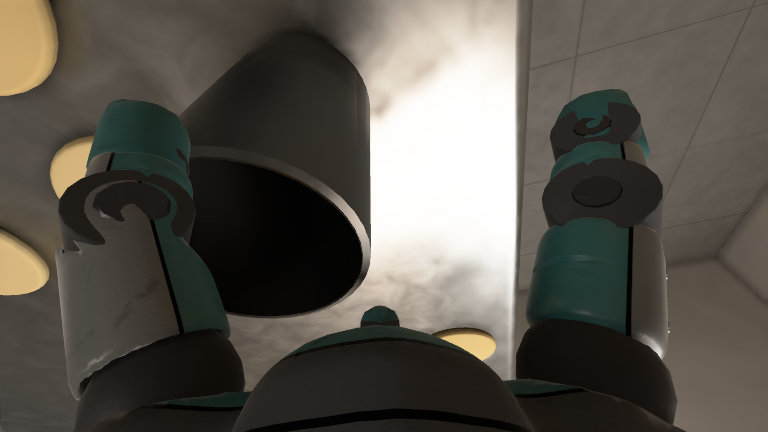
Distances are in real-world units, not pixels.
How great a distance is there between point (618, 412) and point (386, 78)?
0.901 ft

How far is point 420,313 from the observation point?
543mm

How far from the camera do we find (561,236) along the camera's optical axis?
6.7 cm

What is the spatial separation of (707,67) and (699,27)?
163 mm

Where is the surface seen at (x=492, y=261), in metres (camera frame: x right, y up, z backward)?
(0.161, -0.068, -0.451)

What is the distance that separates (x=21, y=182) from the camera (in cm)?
33.0

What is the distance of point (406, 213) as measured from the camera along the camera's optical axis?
38.0cm

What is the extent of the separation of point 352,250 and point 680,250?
2245mm

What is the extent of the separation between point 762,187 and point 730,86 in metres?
0.691

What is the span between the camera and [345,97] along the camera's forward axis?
20.1 cm

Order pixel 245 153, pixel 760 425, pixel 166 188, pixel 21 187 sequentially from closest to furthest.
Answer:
pixel 166 188, pixel 245 153, pixel 21 187, pixel 760 425

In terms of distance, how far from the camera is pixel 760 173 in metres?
1.345

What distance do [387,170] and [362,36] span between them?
0.132m

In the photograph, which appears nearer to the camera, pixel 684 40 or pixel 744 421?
pixel 684 40

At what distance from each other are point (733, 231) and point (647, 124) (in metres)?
1.029

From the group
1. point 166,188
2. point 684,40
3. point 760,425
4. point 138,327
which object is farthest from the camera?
point 760,425

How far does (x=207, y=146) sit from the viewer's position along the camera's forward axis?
0.112 metres

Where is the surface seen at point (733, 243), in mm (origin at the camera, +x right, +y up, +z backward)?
(1861, -146, -1618)

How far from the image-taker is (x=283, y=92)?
158mm

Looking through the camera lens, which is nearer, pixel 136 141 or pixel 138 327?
pixel 138 327

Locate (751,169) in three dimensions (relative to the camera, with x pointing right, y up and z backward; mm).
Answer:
(1607, 203, -1329)

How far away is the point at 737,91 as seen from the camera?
42.96 inches

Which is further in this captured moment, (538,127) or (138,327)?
(538,127)
